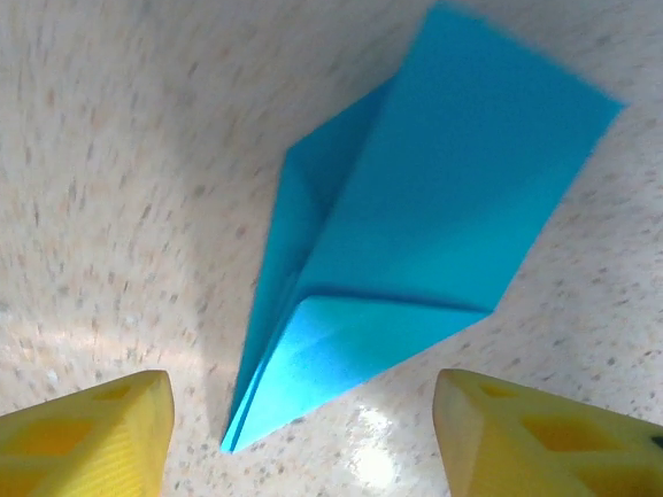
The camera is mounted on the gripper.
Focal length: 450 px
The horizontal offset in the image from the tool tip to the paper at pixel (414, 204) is 4.1 cm to the right.
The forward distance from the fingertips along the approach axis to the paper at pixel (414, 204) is 8.3 cm.
